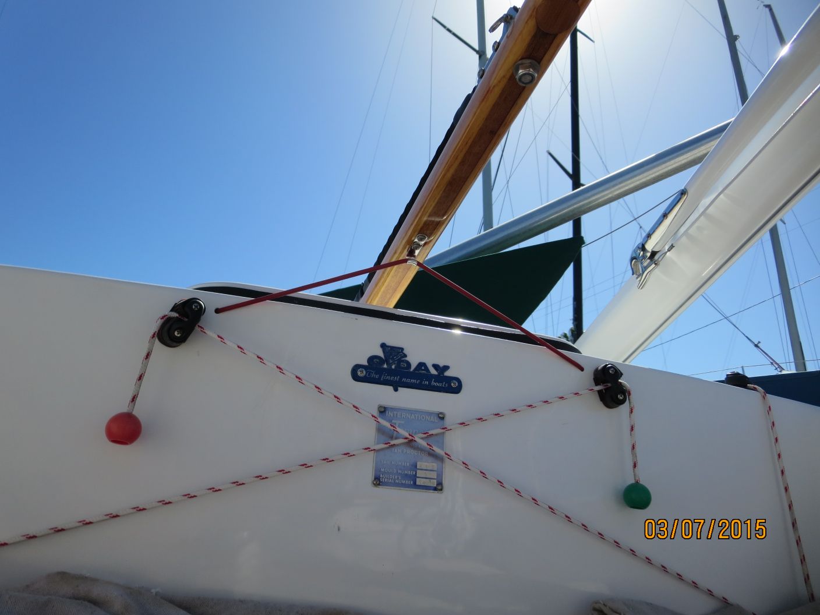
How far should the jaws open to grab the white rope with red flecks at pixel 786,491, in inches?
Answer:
0.3 inches
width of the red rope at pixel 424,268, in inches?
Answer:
0.2 inches
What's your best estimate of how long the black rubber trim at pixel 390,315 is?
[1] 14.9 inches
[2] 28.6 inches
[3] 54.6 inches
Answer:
1
